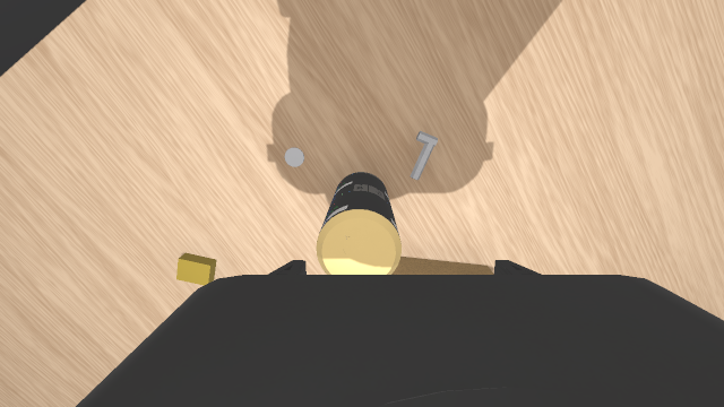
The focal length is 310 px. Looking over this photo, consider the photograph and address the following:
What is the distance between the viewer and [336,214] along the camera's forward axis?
0.623 feet

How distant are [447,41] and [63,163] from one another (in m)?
0.39

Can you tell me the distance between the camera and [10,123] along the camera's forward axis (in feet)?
0.99

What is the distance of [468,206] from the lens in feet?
1.05

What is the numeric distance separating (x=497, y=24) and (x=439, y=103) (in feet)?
0.26

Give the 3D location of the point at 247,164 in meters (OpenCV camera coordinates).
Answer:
(-0.114, -0.039, 0.311)

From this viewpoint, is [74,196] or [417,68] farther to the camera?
[74,196]

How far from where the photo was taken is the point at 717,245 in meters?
0.33

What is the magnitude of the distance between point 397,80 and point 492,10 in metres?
0.10

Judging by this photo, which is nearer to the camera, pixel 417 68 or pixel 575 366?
pixel 575 366

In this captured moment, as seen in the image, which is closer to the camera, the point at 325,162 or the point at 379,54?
the point at 379,54

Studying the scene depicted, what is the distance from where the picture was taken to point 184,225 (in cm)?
33.0

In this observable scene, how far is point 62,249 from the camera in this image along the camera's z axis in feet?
1.11

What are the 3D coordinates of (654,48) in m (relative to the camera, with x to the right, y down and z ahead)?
(0.260, -0.138, 0.278)

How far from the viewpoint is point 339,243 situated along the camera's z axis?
0.619 feet

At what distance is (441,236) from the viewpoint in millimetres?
330

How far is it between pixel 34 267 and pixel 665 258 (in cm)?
68.6
